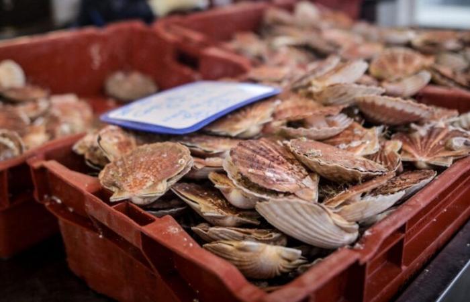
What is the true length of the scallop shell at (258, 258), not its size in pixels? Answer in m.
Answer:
0.112 m
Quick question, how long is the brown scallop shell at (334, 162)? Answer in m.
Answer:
0.121 m
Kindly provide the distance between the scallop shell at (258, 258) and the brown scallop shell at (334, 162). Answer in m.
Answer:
0.159 m
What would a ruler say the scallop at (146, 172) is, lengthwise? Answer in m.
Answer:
0.109 m
